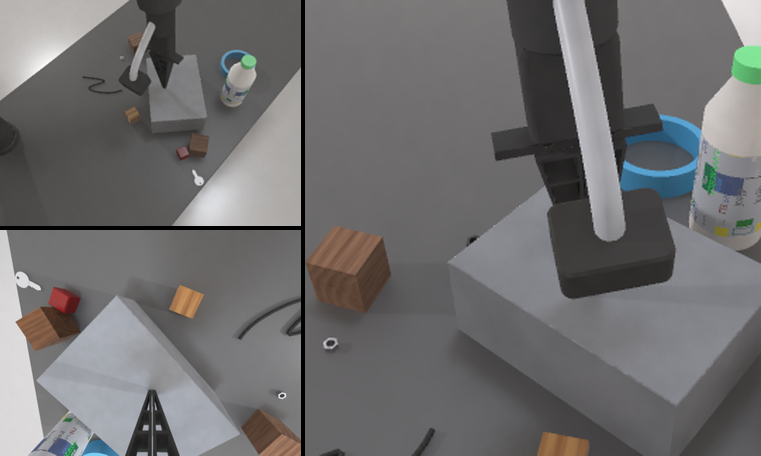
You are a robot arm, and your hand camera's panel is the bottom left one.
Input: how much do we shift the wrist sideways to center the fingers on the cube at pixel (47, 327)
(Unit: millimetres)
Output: 126 mm to the left.
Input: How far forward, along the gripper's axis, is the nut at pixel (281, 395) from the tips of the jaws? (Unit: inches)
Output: 2 in.
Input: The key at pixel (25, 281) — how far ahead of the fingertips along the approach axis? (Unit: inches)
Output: 4 in.
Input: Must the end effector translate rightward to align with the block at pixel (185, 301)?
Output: Yes.
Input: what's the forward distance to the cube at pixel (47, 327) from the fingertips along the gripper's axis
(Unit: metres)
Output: 0.04 m.
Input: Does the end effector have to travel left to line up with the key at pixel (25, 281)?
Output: Yes.
